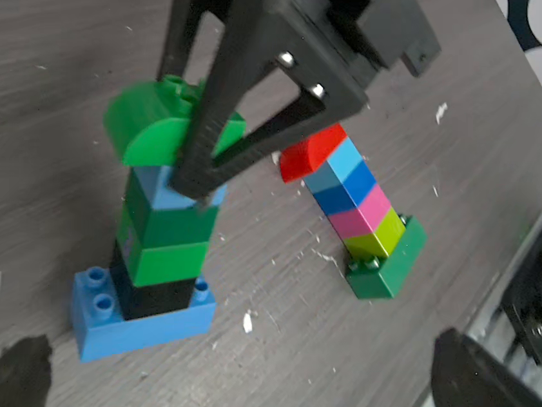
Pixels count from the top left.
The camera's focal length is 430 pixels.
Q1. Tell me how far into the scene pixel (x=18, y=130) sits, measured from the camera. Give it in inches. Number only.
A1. 8.3

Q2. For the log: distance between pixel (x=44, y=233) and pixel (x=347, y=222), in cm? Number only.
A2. 19.8

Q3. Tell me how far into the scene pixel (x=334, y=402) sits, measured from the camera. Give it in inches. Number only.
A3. 12.0

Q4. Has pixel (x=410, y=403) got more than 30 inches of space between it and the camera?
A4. No.

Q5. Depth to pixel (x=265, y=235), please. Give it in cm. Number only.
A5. 29.6

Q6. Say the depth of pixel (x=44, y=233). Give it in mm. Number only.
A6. 213

